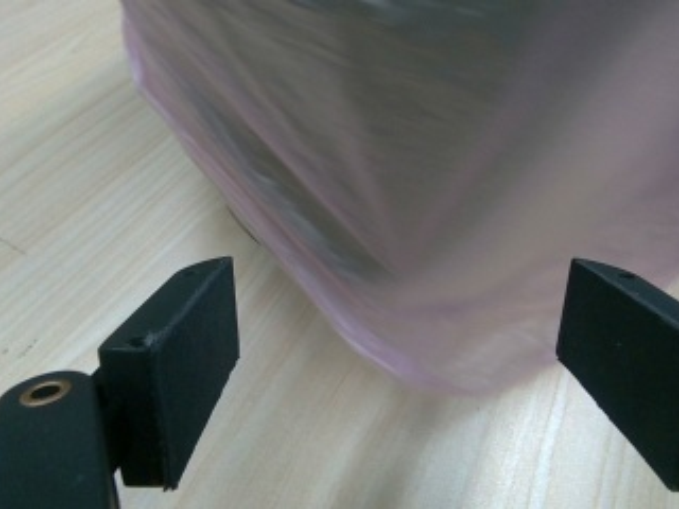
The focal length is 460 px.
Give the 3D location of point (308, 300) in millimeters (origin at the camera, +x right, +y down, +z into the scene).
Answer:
(-13, 20, 206)

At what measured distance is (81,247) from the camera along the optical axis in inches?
8.57

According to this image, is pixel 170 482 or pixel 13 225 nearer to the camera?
pixel 170 482

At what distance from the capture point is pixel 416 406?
0.181 meters

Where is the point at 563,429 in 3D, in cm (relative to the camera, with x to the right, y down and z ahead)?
(8.9, 6.9, 17.8)

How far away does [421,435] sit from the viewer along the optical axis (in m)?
0.174

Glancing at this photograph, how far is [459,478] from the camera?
0.166m

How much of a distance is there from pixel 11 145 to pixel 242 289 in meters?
0.159

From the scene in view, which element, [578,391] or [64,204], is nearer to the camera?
[578,391]

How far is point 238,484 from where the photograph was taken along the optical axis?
0.536 feet

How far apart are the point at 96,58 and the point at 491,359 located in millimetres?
298

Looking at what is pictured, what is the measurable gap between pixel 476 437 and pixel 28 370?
0.177 m

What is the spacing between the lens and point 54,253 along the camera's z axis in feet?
0.706

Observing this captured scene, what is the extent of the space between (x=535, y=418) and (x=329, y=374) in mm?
84

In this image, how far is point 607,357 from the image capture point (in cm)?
8.5

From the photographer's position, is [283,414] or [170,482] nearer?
[170,482]

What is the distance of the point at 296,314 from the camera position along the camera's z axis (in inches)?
7.93

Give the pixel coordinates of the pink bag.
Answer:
(461,213)
